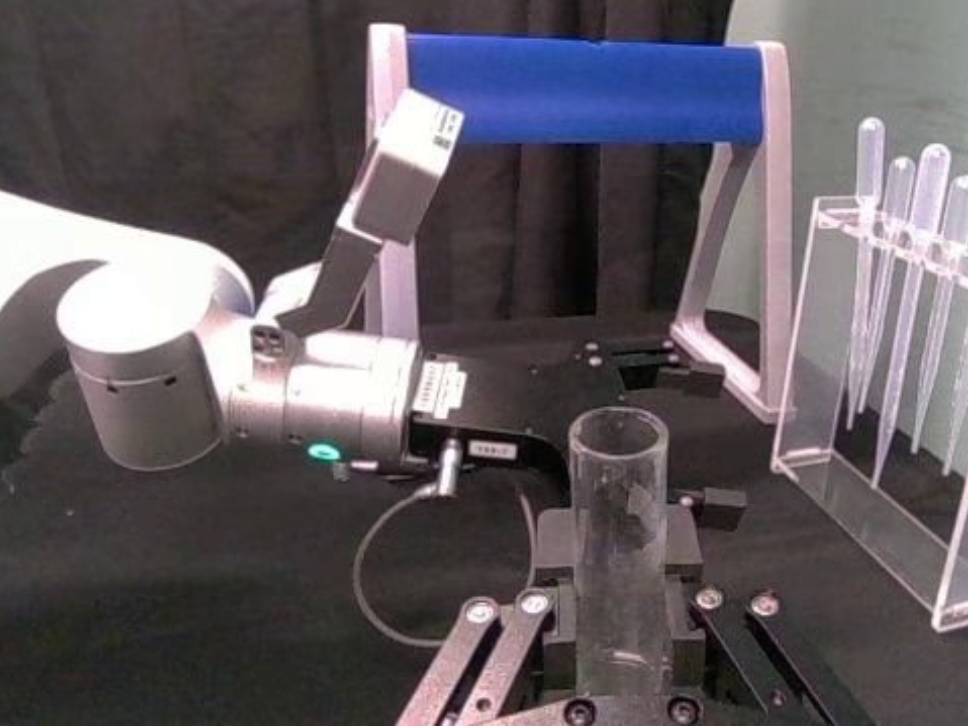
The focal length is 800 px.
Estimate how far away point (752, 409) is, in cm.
61.8
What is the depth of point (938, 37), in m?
0.912
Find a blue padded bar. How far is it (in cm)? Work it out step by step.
Location: (522, 89)
Opposite edges: (585, 41), (585, 142)
Apparent size = 142 - 41 = 101 px
Actual size ≈ 6.7 cm
Depth = focal length * actual size / apparent size = 800 * 6.7 / 101 = 53.1 cm
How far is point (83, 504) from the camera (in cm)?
47.3
